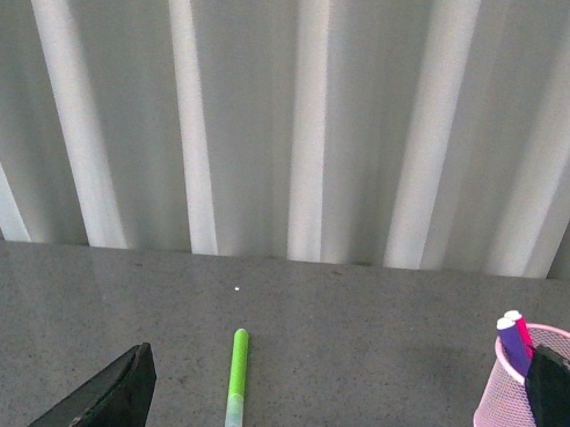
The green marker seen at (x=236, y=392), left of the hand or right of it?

left

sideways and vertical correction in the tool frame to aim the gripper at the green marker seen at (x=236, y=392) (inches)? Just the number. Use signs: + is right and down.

[-2.5, 10.2]

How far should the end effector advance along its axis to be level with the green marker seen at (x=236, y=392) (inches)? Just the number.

9.8

